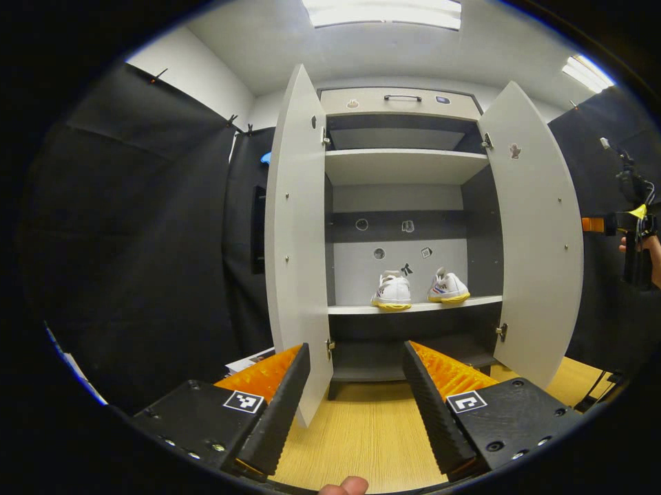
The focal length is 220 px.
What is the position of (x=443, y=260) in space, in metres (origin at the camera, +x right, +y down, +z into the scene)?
(0.399, 0.054, 0.704)

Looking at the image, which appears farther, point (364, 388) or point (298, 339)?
point (364, 388)

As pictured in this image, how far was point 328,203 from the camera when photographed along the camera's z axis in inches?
25.59

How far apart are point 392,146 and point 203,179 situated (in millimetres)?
858

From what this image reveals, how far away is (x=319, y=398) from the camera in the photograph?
33.8 cm

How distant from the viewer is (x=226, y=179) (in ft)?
3.343

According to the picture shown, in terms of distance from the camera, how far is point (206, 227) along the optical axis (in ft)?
2.974

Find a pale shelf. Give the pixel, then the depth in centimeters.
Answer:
(474, 301), 42.6 centimeters

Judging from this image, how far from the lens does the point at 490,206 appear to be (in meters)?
0.488

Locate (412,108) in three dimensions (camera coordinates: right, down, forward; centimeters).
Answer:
(22.0, -47.0, 49.5)

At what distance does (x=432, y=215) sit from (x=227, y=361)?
118.1cm

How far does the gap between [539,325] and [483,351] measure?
0.846 ft

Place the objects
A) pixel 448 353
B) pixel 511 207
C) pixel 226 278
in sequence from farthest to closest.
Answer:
pixel 226 278 > pixel 448 353 > pixel 511 207

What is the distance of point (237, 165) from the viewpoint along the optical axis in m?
1.075

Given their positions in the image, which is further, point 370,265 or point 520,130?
point 370,265

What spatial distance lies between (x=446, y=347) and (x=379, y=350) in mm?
210

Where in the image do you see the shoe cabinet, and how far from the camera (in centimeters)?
[399, 103], 50.4 centimeters

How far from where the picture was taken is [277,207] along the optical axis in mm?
278

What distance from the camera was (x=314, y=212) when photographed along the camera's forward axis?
17.49 inches
